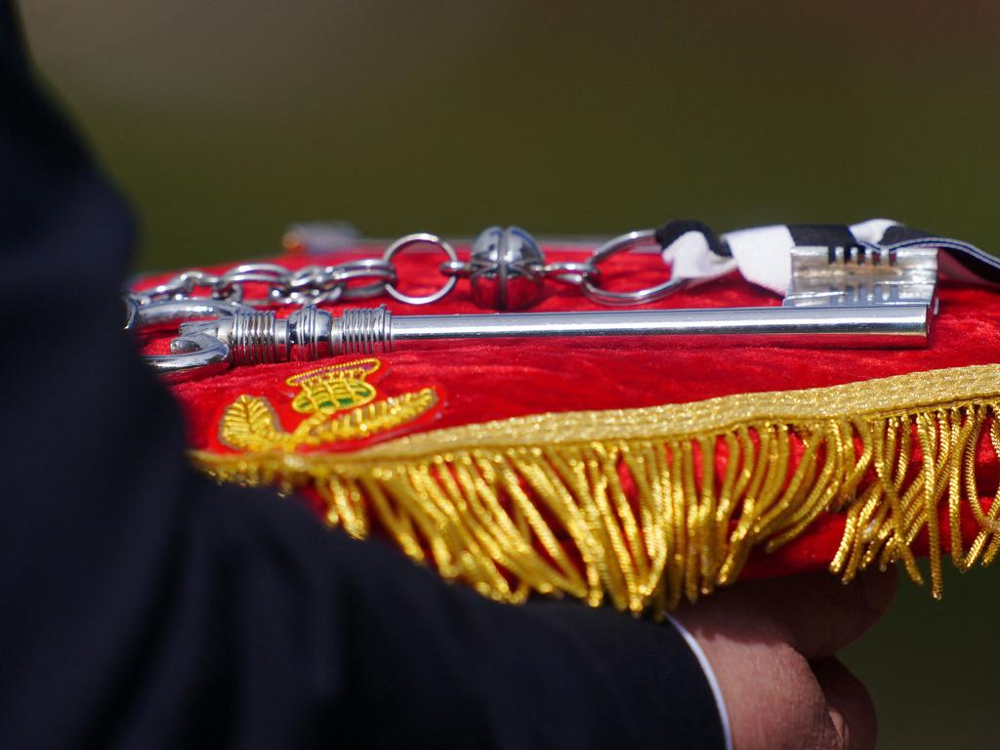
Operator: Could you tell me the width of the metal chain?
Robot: Best guess: 21 mm.
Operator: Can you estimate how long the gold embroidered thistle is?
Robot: Around 62 mm long.
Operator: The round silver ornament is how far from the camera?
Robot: 687 mm.
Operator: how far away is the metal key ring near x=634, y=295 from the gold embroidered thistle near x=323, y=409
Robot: roughly 176 mm
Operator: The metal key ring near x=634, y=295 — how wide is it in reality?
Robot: Best guess: 36 mm.
